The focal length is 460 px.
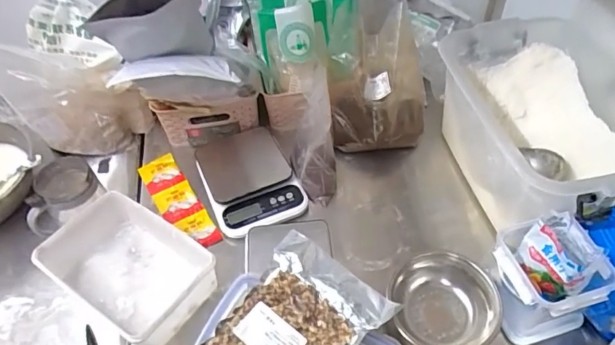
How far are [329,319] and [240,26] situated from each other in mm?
554

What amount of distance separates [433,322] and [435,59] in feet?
1.448

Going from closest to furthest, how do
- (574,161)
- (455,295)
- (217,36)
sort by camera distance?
(455,295) < (574,161) < (217,36)

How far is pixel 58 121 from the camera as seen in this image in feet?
2.551

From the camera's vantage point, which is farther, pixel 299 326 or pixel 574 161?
pixel 574 161

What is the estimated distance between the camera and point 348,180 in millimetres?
794

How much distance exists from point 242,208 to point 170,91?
0.208m

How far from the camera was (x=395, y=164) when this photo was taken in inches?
31.78

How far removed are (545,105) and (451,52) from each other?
0.184 metres

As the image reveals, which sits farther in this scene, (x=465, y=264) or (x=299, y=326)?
(x=465, y=264)

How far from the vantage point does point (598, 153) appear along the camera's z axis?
685 mm

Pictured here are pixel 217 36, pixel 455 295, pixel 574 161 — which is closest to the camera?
pixel 455 295

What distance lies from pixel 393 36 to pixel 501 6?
375 millimetres

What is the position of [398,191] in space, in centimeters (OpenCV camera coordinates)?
(15.8, 3.2, 78.6)

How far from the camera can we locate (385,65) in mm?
741

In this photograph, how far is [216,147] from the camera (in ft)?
2.712

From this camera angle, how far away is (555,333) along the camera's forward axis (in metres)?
0.594

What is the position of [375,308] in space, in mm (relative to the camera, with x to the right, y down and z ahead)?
(85, 168, 572)

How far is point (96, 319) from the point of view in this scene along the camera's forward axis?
641mm

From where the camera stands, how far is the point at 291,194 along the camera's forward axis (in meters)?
0.742

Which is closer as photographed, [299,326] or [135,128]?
[299,326]

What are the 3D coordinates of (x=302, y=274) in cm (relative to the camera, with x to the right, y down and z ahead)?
(-0.5, 13.0, 59.1)

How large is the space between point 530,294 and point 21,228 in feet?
2.477
